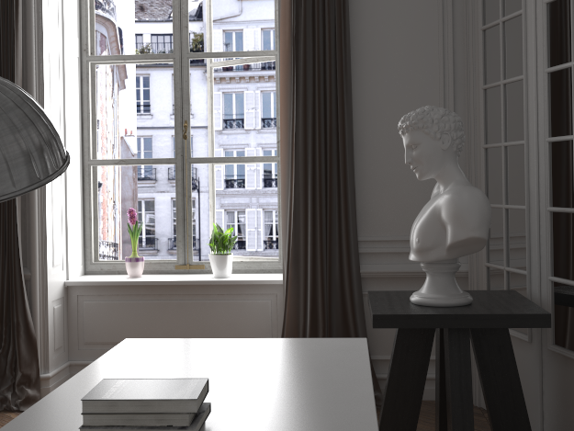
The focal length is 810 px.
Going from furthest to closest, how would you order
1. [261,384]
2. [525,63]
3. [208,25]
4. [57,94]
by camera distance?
[208,25] → [57,94] → [525,63] → [261,384]

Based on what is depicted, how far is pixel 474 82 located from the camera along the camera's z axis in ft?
15.3

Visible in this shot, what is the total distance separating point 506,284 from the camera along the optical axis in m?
4.38

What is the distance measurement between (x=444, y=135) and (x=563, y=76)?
631mm

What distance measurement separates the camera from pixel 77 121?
5.63 m

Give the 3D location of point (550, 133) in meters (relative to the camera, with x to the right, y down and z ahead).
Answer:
(1.26, -0.39, 3.89)

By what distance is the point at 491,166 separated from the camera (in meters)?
4.52

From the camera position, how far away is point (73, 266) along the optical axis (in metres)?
5.53

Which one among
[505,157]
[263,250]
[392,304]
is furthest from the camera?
[263,250]

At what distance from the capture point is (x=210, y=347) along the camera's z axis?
9.39 feet

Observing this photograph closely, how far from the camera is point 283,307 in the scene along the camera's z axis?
5.35 meters

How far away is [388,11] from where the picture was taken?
4870 mm

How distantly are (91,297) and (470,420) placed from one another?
285 cm

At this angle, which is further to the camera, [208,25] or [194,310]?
[208,25]

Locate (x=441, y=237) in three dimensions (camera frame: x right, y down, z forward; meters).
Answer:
(0.69, 0.10, 3.63)

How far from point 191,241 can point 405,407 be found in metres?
2.32

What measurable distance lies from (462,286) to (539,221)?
99 centimetres

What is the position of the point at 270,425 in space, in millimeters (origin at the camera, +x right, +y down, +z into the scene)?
(-39, 497, 1949)

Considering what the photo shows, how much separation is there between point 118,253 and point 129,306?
3.20 meters

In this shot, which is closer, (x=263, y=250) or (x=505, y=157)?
(x=505, y=157)

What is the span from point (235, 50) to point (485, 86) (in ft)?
14.5

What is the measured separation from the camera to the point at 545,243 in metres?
3.98

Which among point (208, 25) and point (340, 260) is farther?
point (208, 25)
